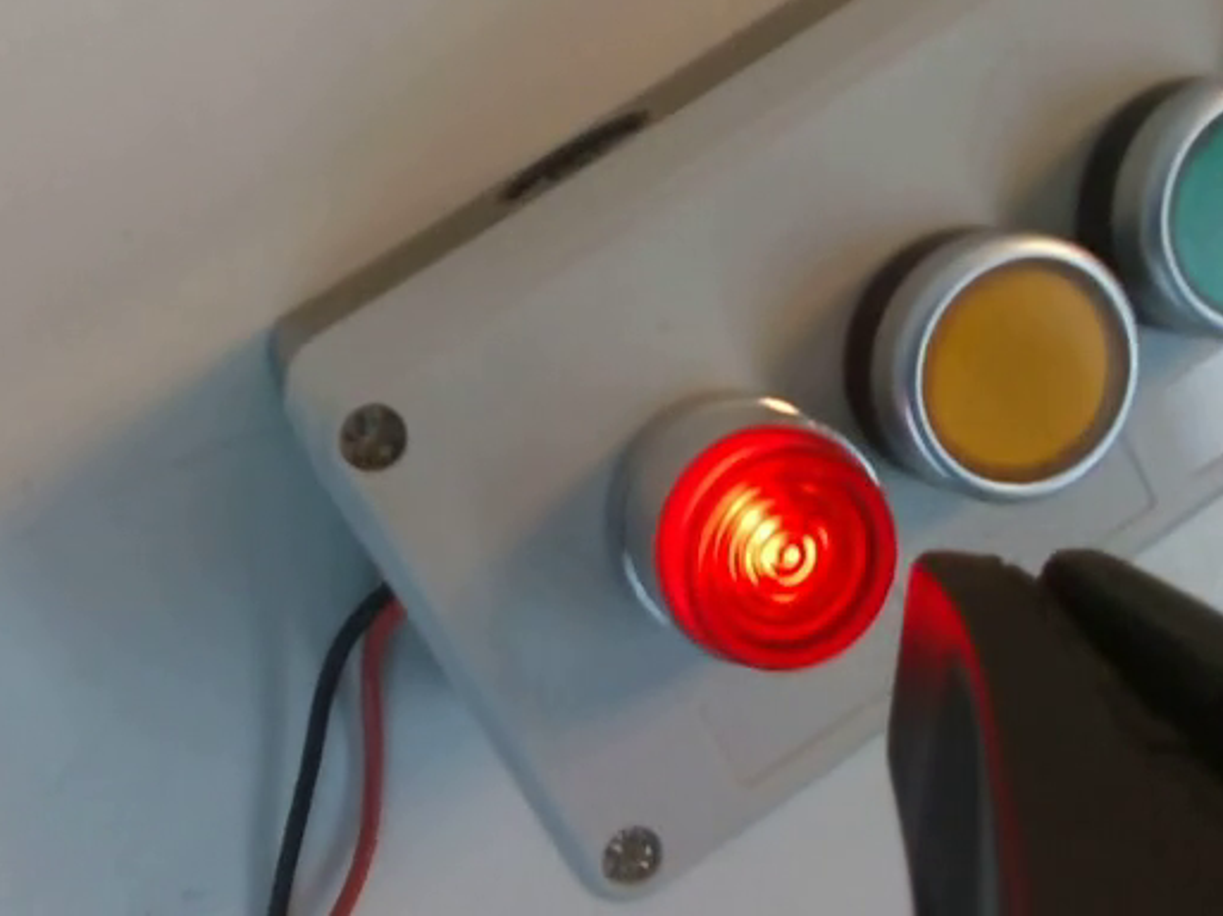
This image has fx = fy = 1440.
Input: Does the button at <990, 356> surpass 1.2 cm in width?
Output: Yes.
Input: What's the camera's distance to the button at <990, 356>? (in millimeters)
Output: 145
